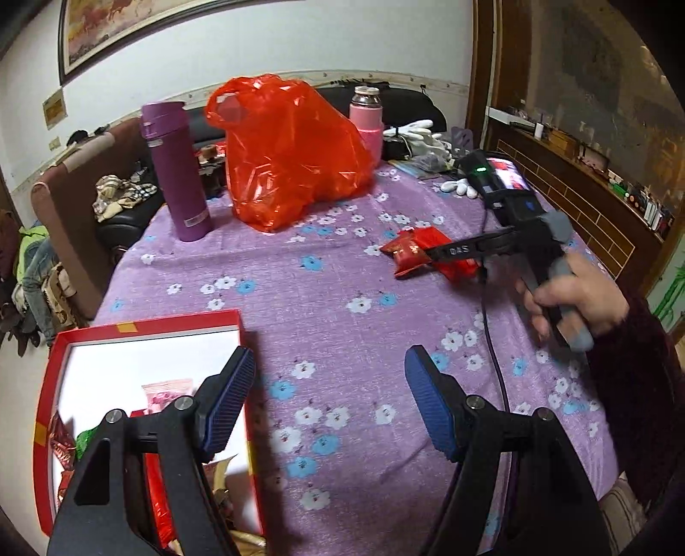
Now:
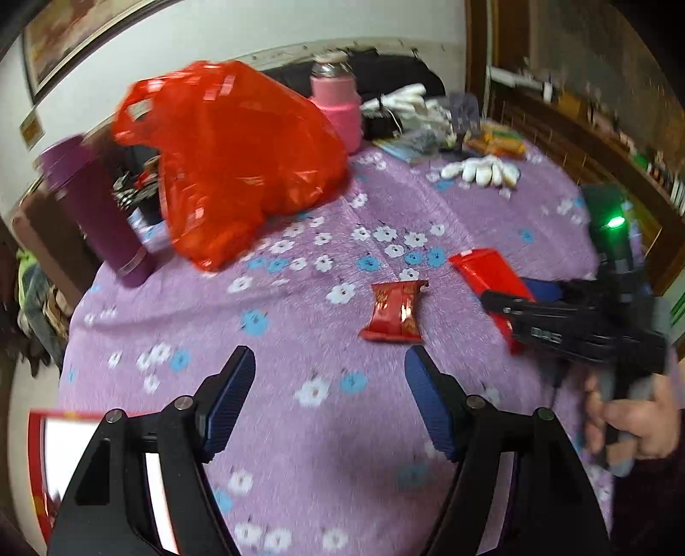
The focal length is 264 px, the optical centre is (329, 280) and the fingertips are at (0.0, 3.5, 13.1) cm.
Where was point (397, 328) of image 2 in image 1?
[416, 266]
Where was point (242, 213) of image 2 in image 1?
[301, 192]
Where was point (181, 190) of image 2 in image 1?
[253, 168]
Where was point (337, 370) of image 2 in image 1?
[375, 292]
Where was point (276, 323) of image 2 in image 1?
[328, 264]
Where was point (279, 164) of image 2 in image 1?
[328, 163]
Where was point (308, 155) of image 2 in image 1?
[348, 161]
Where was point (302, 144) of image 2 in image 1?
[345, 152]
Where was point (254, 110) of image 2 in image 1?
[315, 119]
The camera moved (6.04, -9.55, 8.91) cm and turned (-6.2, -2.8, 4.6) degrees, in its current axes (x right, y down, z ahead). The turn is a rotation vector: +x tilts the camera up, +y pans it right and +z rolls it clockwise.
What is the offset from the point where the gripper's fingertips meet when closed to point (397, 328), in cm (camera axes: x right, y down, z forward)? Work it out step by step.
Same point in image 1: (416, 266)
Lens distortion: small
Without the rotation = (416, 266) rotated by (6.2, 2.8, -4.6) degrees = (429, 229)
Disparity in y = 229 - 328 = -99 px
Pixels from centre = 229 - 280 = -51 px
Depth = (focal length * move down - pixels from centre * move ahead) / disparity = (264 * (-9.55) - (-51) * 8.91) / (-99) = (-2521.2 - (-454.41)) / (-99) = -2066.79 / (-99) = 20.9 cm
Right of the camera: about 5.6 cm
Down from the camera: about 4.0 cm
Offset = (right, down, depth) - fingertips = (5.6, 4.0, 20.9) - (0.0, 3.5, 13.1) = (5.6, 0.5, 7.8) cm
Between the fingers? no
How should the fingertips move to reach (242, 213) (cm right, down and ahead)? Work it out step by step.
Same point in image 1: (301, 192)
Lens distortion: small
Without the rotation = (301, 192) rotated by (6.2, 2.8, -4.6) degrees = (305, 162)
Disparity in x = 305 - 242 = 63 px
Pixels from centre = 305 - 329 = -24 px
Depth = (focal length * move right - pixels from centre * move ahead) / disparity = (264 * 6.04 - (-24) * 8.91) / 63 = (1594.56 - (-213.84)) / 63 = 1808.4 / 63 = 28.7 cm
Right of the camera: about -10.0 cm
Down from the camera: about -7.8 cm
Offset = (right, down, depth) - fingertips = (-10.0, -7.8, 28.7) - (0.0, 3.5, 13.1) = (-10.0, -11.3, 15.6) cm
Between the fingers? no
